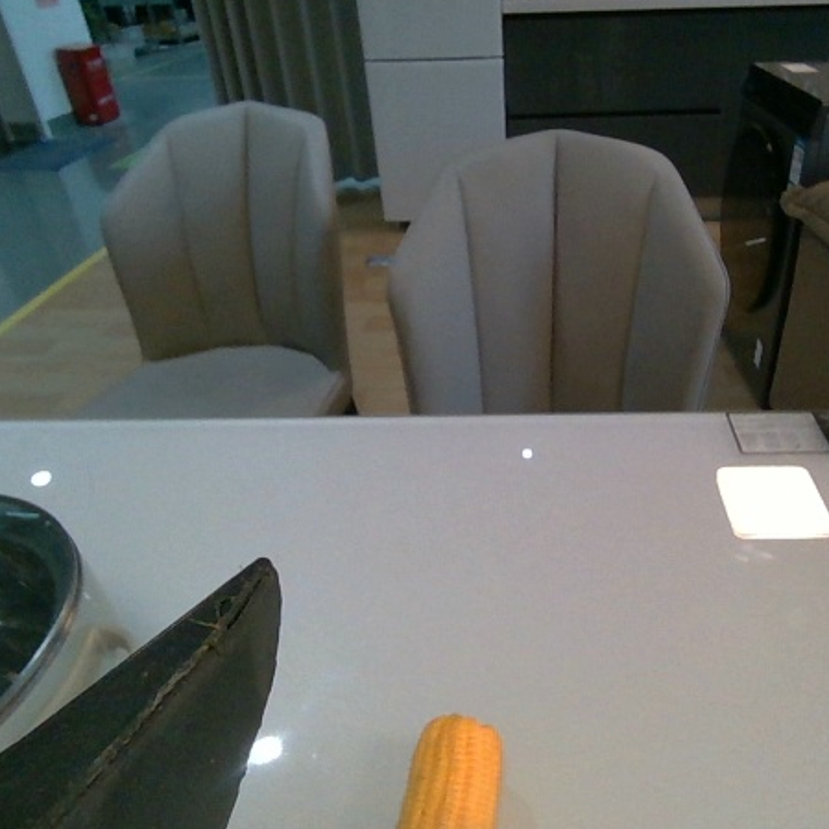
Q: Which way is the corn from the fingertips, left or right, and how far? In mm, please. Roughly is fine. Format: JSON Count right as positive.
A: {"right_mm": -46}
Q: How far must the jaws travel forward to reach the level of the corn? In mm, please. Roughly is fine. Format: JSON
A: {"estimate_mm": 158}
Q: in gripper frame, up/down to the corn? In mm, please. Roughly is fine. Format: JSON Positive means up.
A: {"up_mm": -282}
